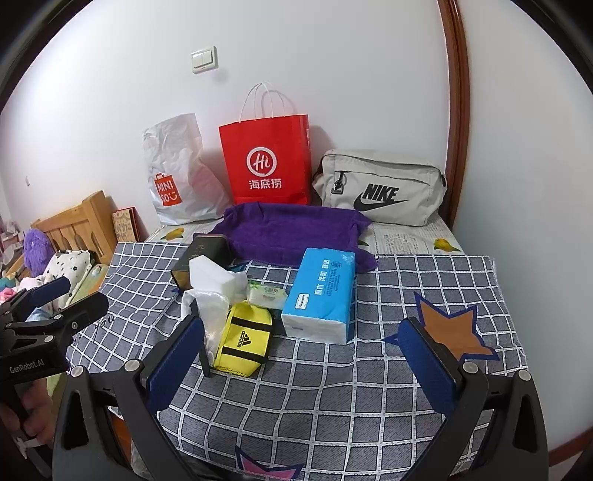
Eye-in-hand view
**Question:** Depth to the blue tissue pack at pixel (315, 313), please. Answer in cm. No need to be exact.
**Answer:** 29

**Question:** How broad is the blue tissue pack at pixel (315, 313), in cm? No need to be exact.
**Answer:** 9

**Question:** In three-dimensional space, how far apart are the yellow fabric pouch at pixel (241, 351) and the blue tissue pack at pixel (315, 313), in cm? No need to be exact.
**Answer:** 11

